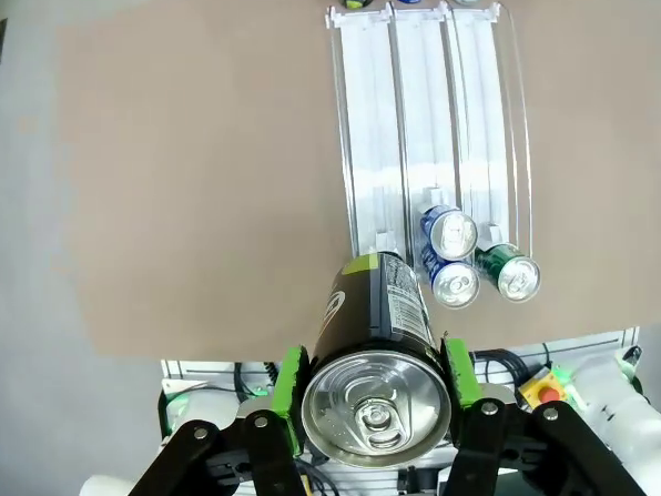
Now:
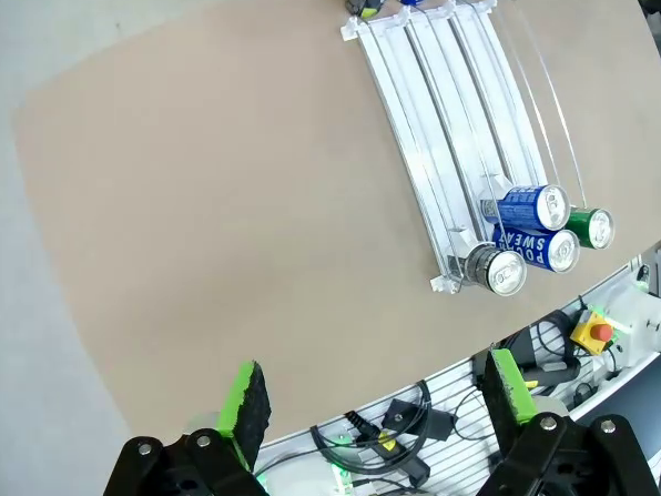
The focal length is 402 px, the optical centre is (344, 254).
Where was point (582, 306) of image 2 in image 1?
[546, 363]
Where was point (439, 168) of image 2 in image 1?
[384, 168]
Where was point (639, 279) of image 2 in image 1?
[625, 358]
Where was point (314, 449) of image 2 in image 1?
[233, 389]
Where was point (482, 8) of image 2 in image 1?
[487, 16]
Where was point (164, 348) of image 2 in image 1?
[120, 255]
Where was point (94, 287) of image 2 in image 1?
[84, 192]
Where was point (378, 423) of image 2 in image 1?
hidden
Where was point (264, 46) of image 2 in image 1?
[254, 24]
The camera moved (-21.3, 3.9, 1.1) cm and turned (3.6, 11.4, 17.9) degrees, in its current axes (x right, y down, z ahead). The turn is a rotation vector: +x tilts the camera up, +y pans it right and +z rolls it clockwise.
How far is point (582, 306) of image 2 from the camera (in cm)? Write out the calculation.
Same point in image 1: (546, 363)
Lens distortion: too large to triangulate
Estimated depth ≈ 79.1 cm
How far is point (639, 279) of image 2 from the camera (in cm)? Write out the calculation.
Same point in image 1: (625, 358)
Lens distortion: too large to triangulate
Estimated depth ≈ 81.3 cm
